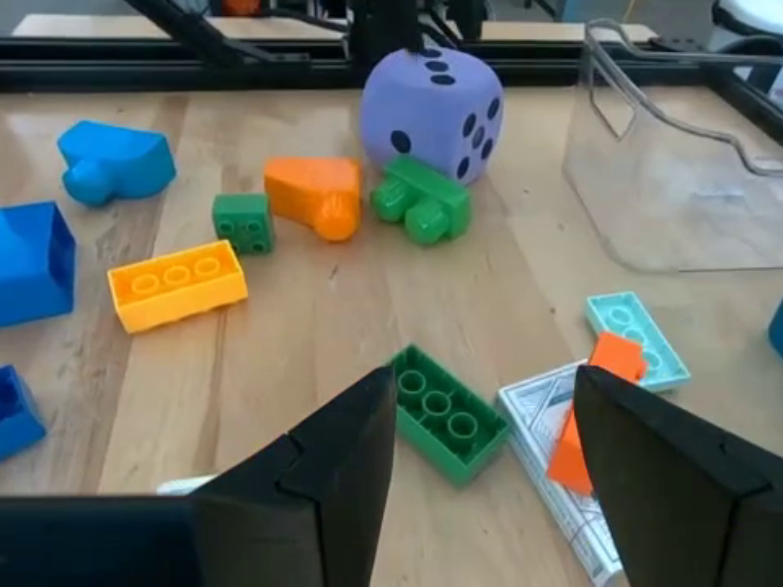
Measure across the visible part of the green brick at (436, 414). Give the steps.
Real span ≈ 3.4 cm
Edge pixels: (413, 442), (461, 385)
Span in the image = sqrt((461 - 413)^2 + (442 - 385)^2) = 75 px
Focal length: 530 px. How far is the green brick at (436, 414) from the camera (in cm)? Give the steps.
Depth = focal length * real span / span in the image = 530 * 3.4 / 75 = 24.0 cm
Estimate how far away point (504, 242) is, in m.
0.36
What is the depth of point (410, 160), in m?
0.36
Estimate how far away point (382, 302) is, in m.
0.31
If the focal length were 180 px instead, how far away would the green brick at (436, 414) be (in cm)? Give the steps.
Depth = focal length * real span / span in the image = 180 * 3.4 / 75 = 8.2 cm
